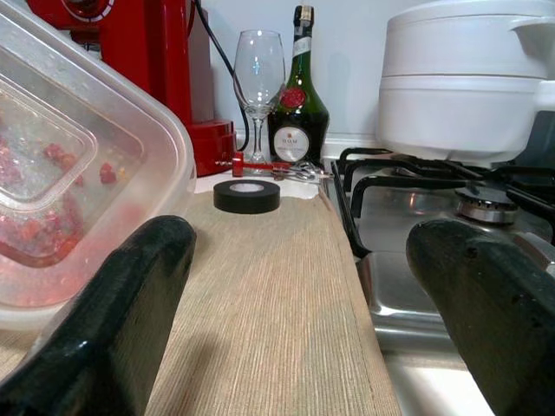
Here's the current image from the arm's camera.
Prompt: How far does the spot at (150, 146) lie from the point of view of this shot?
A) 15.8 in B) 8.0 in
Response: B

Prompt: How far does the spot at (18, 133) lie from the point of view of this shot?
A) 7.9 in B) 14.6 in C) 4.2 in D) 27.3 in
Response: A

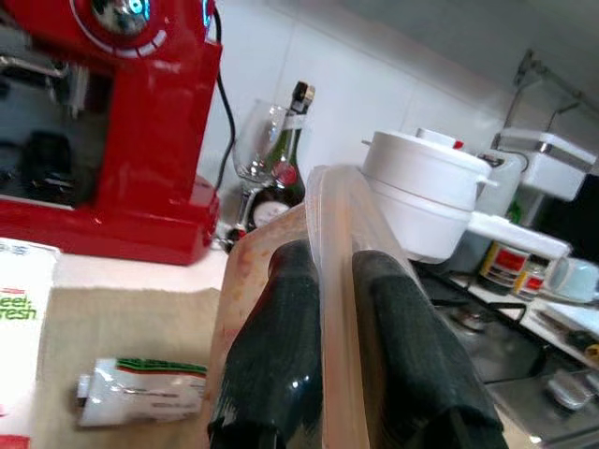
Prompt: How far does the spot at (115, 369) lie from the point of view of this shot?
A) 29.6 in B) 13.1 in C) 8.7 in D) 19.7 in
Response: C

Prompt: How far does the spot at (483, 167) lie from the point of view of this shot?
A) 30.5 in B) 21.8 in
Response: B

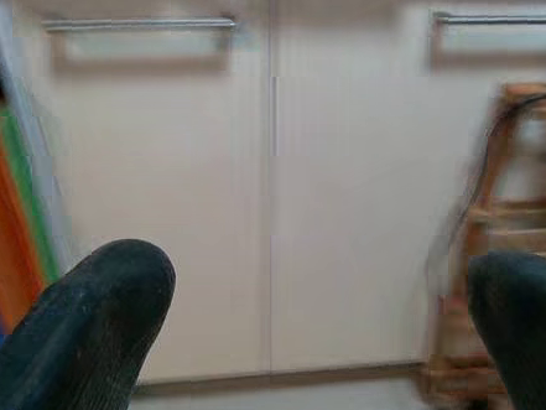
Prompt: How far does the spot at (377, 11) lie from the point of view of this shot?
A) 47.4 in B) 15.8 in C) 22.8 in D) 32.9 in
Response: C

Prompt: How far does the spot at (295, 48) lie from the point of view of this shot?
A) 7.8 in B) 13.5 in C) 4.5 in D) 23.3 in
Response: D

